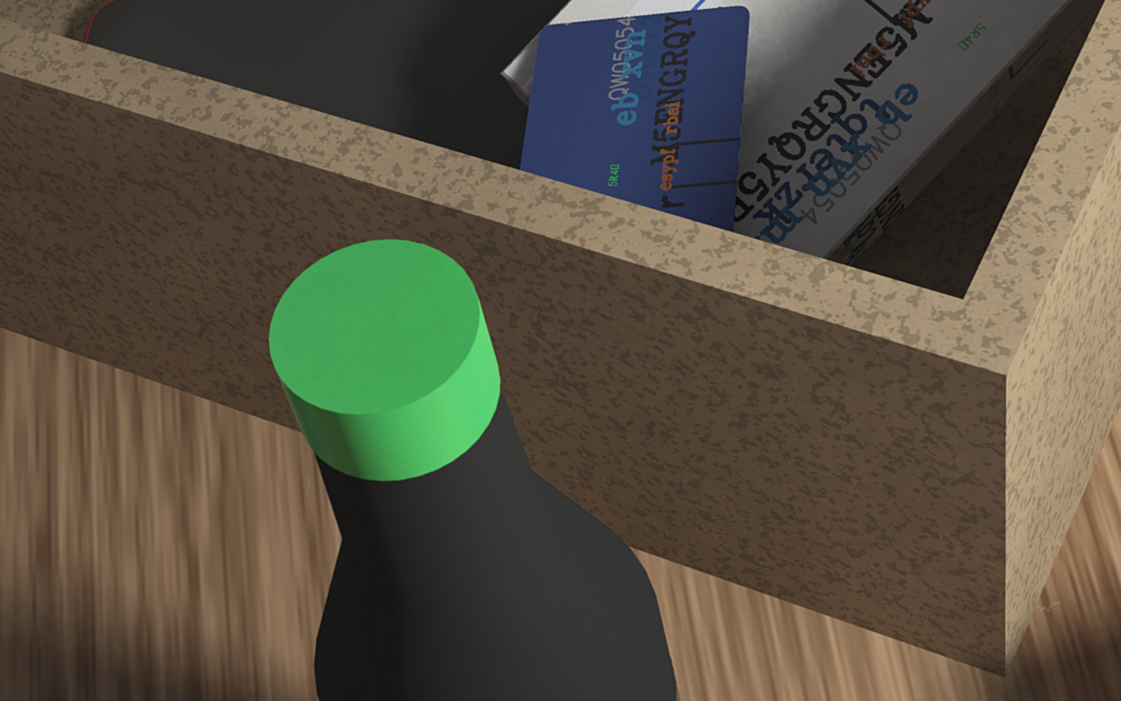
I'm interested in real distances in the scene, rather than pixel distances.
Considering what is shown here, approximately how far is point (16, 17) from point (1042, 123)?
0.974 ft

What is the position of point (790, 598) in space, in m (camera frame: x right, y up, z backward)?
(0.053, -0.057, -0.569)

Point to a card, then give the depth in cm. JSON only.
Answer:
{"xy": [644, 109], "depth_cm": 59.7}

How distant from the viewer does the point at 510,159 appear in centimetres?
64.6

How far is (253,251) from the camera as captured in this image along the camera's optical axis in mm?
552

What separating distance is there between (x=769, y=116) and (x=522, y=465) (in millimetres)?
252

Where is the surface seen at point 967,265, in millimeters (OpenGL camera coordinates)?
(102, 21, -615)

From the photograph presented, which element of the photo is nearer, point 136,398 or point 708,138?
point 708,138

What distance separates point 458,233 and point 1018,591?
0.146 metres

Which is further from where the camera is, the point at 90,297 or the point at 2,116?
the point at 90,297

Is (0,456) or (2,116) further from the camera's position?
(0,456)

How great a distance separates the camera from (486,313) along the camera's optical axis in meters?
0.526

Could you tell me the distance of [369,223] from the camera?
1.700ft

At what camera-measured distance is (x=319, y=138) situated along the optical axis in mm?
514

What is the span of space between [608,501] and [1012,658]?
0.099 meters

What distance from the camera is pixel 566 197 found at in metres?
0.495

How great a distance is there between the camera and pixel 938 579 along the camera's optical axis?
529 mm

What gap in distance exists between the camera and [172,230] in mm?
562
